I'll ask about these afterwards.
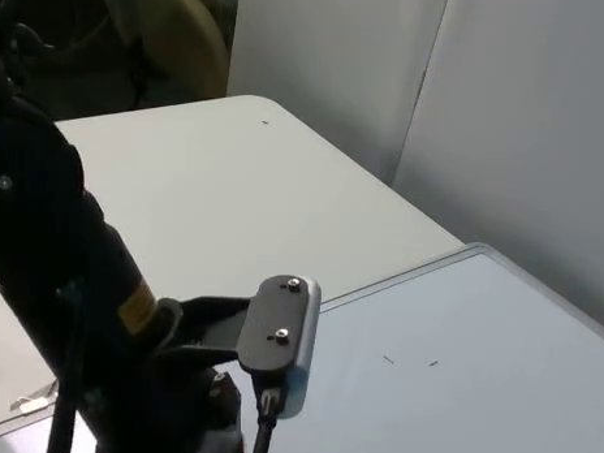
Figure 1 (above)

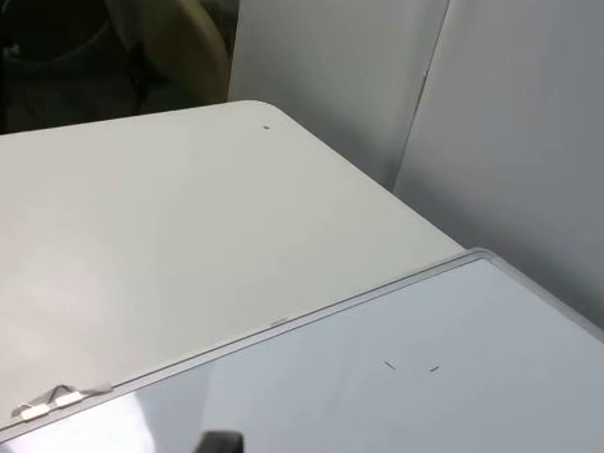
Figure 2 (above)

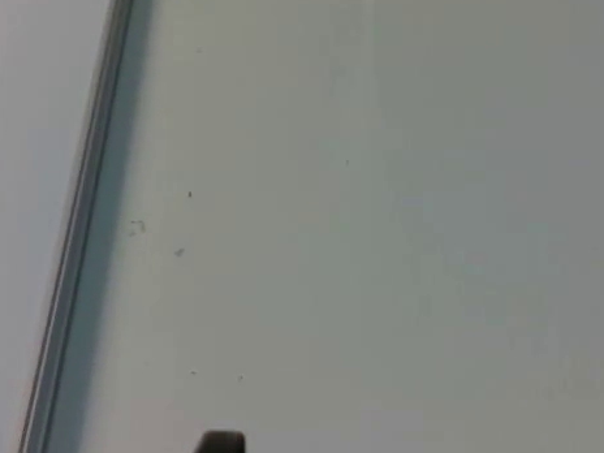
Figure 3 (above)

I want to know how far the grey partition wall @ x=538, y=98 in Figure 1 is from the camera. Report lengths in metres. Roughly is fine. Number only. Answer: 0.86
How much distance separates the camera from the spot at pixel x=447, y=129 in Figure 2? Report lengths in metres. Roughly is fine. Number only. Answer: 0.98
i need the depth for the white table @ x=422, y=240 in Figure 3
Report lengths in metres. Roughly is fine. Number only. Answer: 0.51
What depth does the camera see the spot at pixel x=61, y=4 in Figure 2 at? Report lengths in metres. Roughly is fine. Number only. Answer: 2.46
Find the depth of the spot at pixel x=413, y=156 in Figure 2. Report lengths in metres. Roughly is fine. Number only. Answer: 1.03
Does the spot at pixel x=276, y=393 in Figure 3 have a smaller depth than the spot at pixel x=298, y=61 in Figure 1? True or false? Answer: True
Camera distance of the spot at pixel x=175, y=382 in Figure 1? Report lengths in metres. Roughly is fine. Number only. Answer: 0.35
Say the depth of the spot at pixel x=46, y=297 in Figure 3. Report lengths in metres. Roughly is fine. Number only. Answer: 0.47
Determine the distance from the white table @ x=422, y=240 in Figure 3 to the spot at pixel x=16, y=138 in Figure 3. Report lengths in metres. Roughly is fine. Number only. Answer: 0.30
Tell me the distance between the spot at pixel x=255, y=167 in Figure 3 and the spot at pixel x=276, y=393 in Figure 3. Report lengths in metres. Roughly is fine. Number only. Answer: 0.19
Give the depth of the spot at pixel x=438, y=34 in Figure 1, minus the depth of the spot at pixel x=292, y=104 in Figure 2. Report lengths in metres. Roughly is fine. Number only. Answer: -0.25
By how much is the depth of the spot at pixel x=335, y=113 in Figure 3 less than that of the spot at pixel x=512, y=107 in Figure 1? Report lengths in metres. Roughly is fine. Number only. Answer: 0.29
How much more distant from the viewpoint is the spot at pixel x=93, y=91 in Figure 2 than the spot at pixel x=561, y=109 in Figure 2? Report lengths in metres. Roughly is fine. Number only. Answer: 1.72
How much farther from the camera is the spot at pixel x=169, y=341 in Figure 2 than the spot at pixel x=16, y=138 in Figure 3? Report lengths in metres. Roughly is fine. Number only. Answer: 0.12
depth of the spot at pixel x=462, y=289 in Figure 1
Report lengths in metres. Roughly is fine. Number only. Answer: 0.83
